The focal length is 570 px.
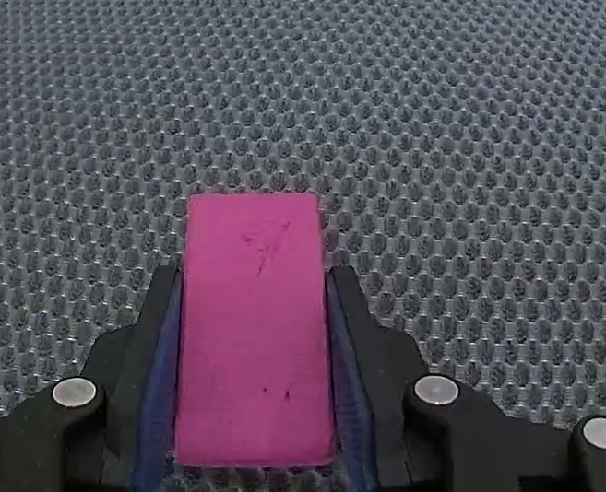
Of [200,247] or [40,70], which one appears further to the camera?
[40,70]

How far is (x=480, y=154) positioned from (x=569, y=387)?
0.07 meters

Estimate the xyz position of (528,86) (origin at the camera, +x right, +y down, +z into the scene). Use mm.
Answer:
(75, -49, 168)

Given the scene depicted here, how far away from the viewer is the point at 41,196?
0.490ft

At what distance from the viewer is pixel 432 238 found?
142mm

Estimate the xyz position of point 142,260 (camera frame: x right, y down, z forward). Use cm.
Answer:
(-4.0, 0.4, 13.9)

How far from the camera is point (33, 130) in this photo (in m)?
0.16

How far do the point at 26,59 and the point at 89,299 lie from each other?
0.328 ft

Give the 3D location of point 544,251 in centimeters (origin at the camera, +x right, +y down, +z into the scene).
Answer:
(6.4, 0.4, 14.1)

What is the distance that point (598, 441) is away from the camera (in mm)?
69

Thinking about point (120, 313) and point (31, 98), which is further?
point (31, 98)

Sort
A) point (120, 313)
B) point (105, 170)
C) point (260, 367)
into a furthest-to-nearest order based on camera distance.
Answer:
point (105, 170) → point (120, 313) → point (260, 367)

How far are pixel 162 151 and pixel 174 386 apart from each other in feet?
0.26

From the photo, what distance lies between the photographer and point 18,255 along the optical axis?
13.7cm

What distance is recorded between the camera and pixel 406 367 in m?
0.09

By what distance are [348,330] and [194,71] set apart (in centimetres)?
10.9

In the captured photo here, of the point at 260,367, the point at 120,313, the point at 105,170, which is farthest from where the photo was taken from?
the point at 105,170

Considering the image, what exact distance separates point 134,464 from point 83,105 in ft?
0.42

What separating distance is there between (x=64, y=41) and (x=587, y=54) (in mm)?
189

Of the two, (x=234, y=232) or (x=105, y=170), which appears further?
(x=105, y=170)

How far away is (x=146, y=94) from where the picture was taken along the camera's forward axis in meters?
0.17

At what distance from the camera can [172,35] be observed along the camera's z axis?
180 mm

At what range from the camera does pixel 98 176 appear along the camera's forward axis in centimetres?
15.0
